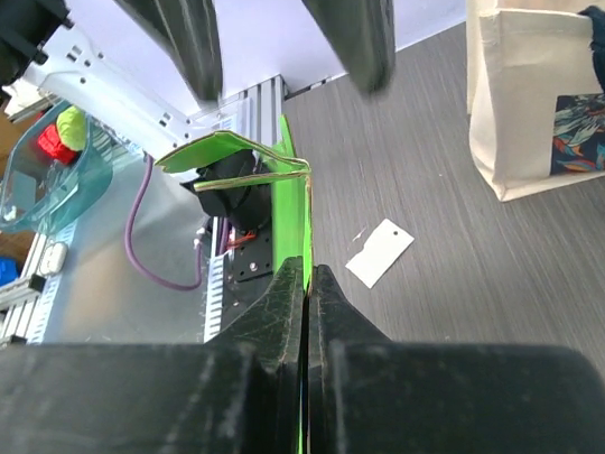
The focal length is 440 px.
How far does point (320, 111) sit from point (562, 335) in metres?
0.47

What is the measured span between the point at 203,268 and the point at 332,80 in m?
0.37

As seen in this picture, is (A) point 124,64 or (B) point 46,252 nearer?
(A) point 124,64

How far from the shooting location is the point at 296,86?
83.3cm

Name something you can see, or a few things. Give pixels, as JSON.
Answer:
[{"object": "card", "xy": [291, 198]}]

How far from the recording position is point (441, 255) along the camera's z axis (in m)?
0.48

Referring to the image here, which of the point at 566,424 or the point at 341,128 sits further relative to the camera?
the point at 341,128

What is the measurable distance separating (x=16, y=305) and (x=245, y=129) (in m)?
0.54

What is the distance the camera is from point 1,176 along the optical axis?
2.80 meters

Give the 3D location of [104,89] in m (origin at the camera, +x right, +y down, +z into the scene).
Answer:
(-0.196, -0.137, 0.434)

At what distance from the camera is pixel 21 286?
2.658ft

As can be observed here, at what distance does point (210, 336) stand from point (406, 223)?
0.957 ft

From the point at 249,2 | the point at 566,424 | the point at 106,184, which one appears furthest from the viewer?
the point at 106,184

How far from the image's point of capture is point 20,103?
4.266 feet

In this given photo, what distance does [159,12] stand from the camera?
144mm

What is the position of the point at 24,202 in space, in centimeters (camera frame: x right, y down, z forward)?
(-57.8, -5.2, 92.0)

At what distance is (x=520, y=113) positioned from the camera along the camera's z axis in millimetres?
369

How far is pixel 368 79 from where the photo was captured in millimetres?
137
